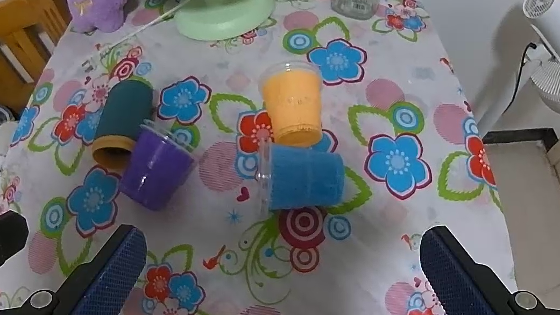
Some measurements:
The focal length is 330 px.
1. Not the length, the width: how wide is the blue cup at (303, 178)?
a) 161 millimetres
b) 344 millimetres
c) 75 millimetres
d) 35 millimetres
c)
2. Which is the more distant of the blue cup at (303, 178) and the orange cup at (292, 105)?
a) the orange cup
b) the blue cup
a)
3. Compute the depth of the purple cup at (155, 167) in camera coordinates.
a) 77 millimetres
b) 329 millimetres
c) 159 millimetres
b)
